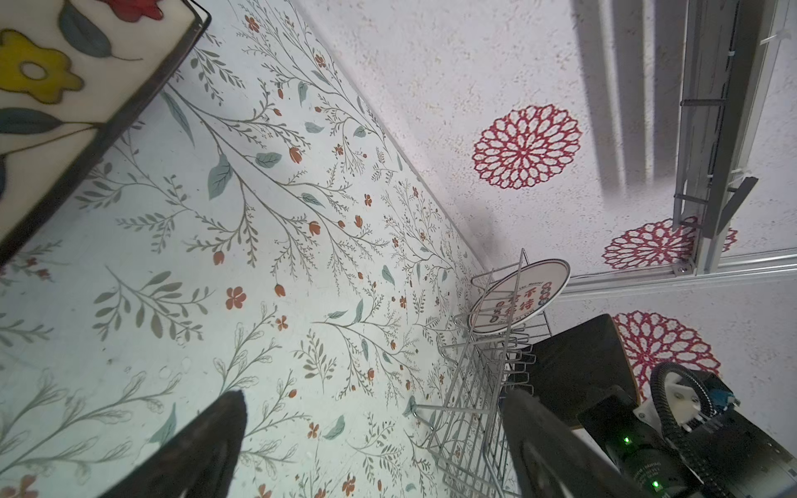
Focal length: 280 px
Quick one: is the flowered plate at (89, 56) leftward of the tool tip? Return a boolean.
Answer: true
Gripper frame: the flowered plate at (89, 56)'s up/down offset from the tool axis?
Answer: up 108 mm
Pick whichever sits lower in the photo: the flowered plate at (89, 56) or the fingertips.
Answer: the fingertips
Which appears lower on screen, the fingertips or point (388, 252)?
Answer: the fingertips
